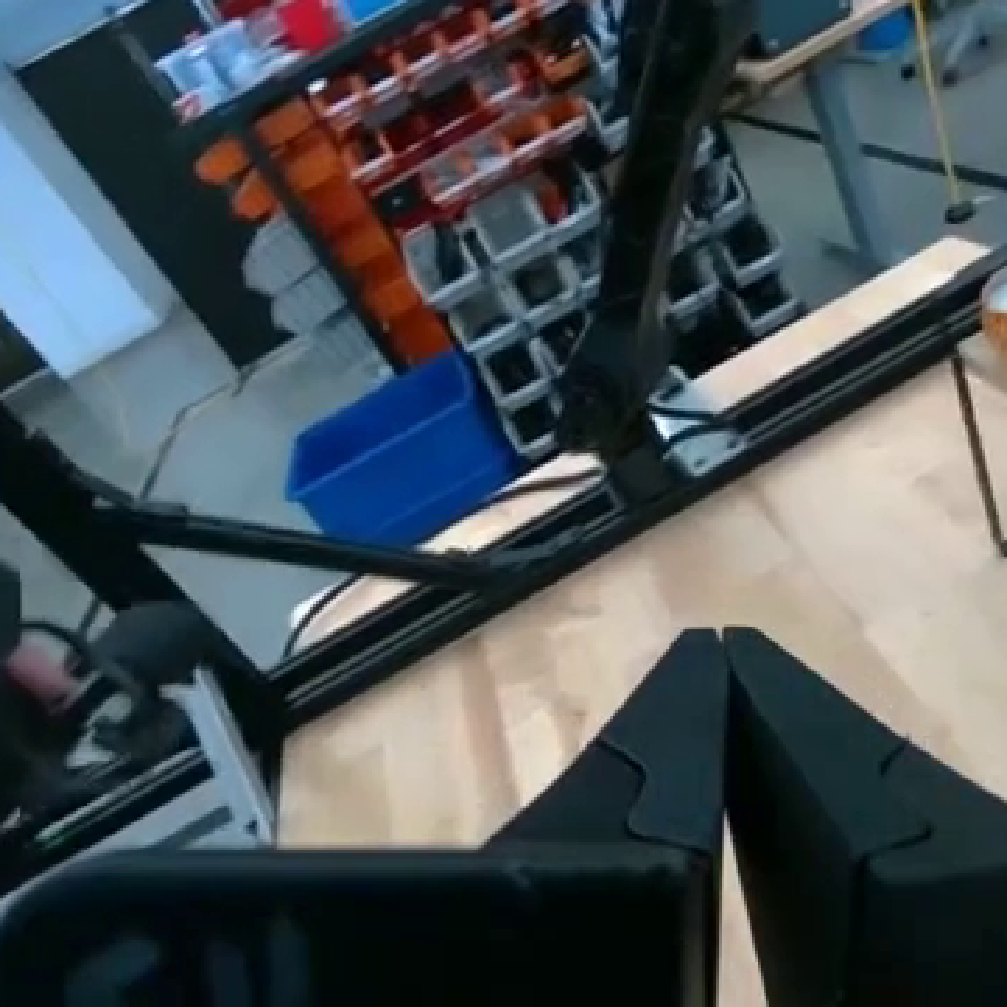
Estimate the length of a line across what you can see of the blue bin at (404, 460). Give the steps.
True size ≈ 49.3 cm
Edge pixels: (311, 515), (486, 414)
Size in the image = √((486 − 311)² + (515 − 414)²) = 202 px
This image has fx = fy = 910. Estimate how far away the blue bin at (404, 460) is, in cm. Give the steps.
Depth = focal length × true size ÷ size in the image = 910 × 49.3 ÷ 202 = 222.1 cm
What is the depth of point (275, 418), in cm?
372.1
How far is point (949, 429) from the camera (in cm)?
66.5
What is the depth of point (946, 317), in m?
0.747
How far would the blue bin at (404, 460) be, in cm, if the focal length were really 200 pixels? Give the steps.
Depth = focal length × true size ÷ size in the image = 200 × 49.3 ÷ 202 = 48.8 cm
